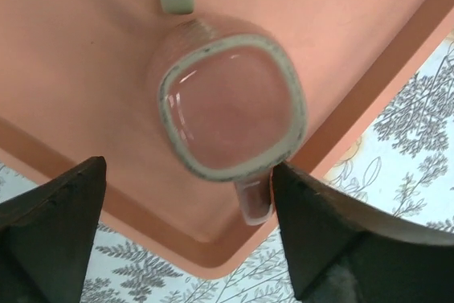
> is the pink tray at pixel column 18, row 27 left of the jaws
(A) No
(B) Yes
(B) Yes
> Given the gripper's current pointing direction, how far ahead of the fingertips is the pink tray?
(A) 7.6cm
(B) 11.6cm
(A) 7.6cm
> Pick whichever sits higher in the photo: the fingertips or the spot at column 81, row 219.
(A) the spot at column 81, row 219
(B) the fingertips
(B) the fingertips
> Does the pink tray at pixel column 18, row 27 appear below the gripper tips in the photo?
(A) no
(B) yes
(A) no
